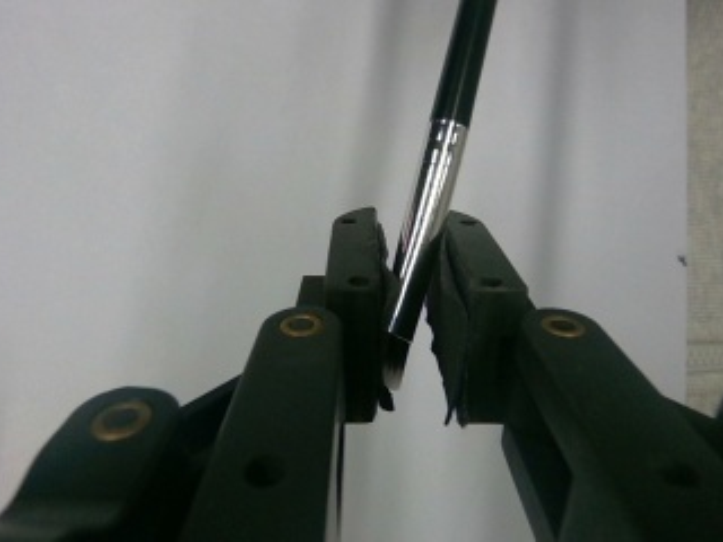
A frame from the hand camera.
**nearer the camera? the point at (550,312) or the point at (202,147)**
the point at (550,312)

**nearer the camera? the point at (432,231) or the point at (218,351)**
the point at (432,231)

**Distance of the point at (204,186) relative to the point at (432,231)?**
approx. 10.6 cm

